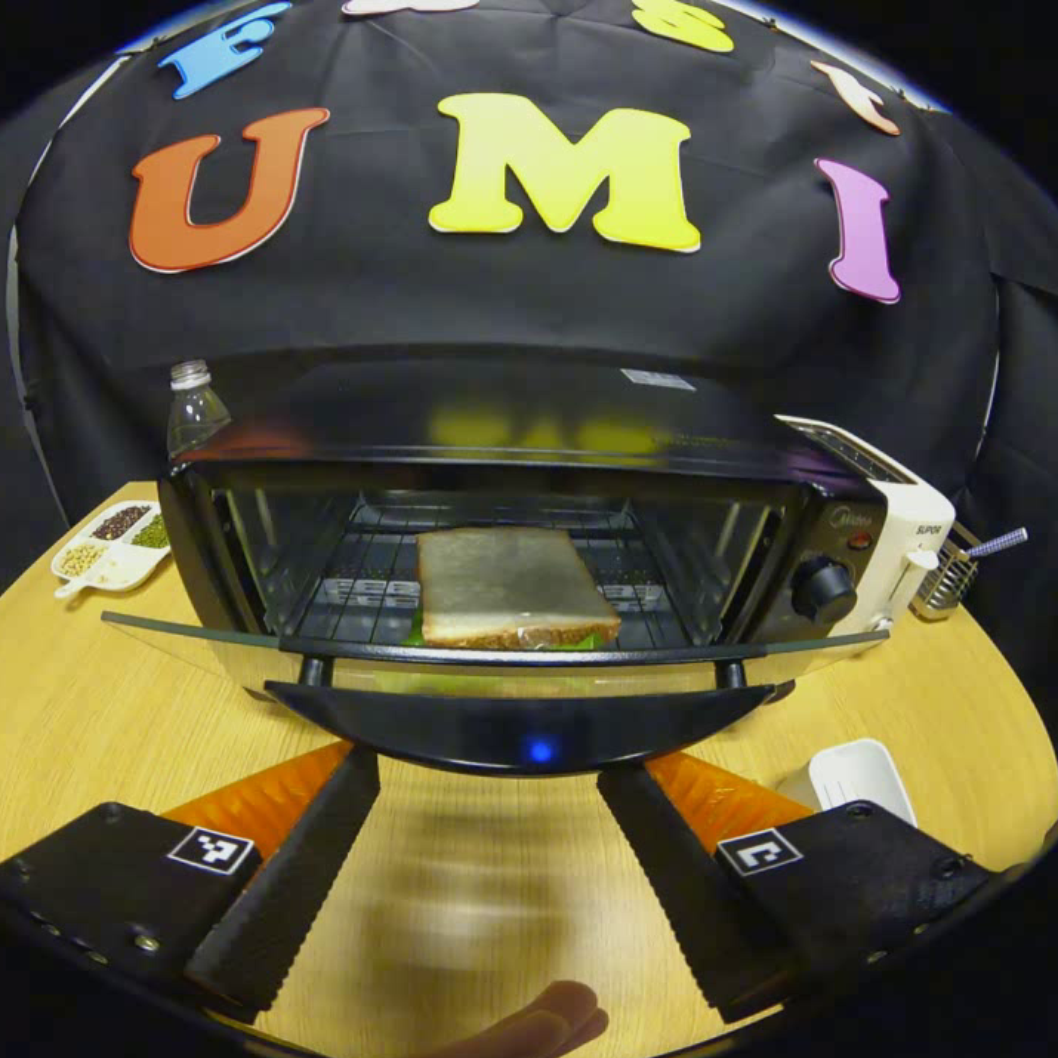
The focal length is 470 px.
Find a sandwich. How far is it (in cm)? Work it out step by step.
Position in the image: (512, 591)
Edge pixels: (420, 588), (597, 588)
Size in the image = 597 − 420 = 177 px
Real size ≈ 9.8 cm
Distance = focal length × real size ÷ size in the image = 470 × 9.8 ÷ 177 = 26.0 cm
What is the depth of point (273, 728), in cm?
24.9
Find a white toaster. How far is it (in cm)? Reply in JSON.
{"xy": [895, 533], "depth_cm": 23.0}
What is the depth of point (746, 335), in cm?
49.6
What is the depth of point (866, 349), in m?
0.48
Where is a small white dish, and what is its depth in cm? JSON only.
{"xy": [858, 777], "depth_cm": 18.7}
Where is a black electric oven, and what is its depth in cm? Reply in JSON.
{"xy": [503, 487], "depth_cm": 16.0}
